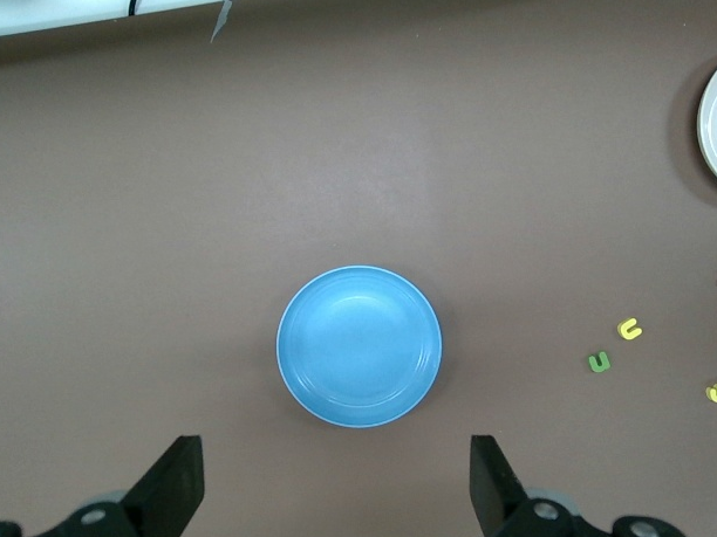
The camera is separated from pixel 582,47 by 55.1 cm.
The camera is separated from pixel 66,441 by 57.2 cm.
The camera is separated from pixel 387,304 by 56.0 cm.
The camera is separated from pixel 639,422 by 57.2 cm.
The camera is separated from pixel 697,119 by 54.3 cm.
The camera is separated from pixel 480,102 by 55.4 cm.
